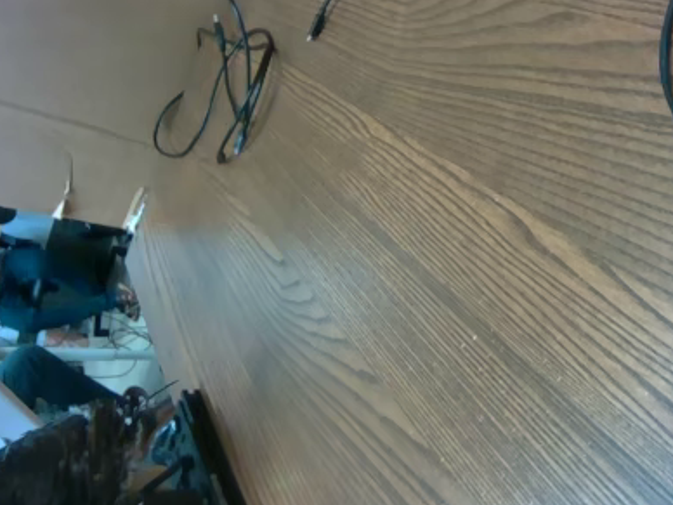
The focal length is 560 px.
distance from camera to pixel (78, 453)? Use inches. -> It's roughly 3.3 inches from the lens.
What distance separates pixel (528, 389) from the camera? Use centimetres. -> 31.0 centimetres, roughly.
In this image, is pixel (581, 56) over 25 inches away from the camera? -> No
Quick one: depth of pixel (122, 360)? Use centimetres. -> Close to 300.8 centimetres.
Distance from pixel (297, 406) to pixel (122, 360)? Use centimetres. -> ~273.4 centimetres
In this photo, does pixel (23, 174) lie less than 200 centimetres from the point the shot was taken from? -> Yes
